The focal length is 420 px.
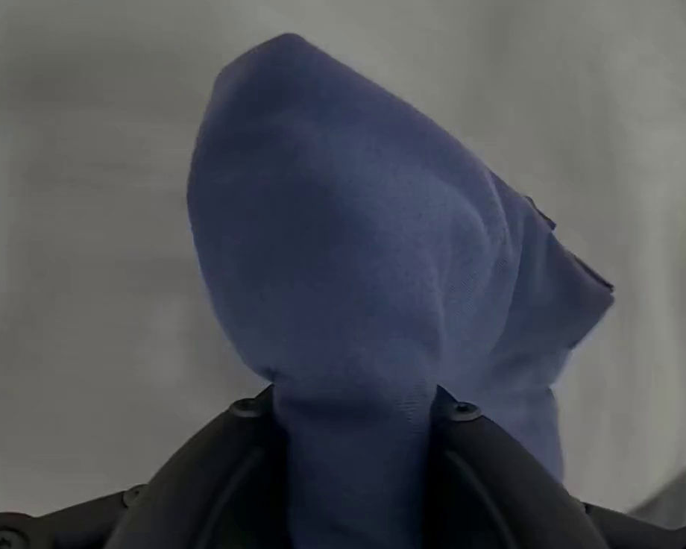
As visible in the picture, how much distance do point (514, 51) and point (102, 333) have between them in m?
0.290

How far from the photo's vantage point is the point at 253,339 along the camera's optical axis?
0.098 m

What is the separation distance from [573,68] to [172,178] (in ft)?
0.989

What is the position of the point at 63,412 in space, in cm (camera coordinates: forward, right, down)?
(14.1, -10.9, 5.8)

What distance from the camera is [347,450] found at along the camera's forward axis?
8.9cm

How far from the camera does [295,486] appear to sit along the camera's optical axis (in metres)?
0.095

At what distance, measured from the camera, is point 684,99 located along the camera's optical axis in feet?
1.215

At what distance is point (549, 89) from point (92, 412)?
1.072ft

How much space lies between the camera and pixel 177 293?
0.161 metres

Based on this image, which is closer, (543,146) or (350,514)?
(350,514)

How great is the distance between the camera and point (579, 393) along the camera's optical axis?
0.252 metres

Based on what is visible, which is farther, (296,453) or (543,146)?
(543,146)

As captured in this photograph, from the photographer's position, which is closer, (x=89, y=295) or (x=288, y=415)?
(x=288, y=415)

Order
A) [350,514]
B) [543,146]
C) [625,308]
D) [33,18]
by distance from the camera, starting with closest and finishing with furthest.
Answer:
[350,514], [33,18], [543,146], [625,308]

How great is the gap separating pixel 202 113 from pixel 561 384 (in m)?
0.255

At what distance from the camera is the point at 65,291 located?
0.472 ft

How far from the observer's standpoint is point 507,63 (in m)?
0.241

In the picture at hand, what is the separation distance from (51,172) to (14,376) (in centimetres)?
8.2

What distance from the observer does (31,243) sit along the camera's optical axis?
0.139 metres

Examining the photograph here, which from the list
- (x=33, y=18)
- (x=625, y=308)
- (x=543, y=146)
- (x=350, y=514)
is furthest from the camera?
(x=625, y=308)

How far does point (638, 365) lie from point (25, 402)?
38.7cm

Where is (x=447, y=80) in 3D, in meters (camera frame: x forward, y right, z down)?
(0.219, 0.059, -0.109)

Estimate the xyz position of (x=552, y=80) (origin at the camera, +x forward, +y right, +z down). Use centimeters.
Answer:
(26.0, 15.2, -13.7)
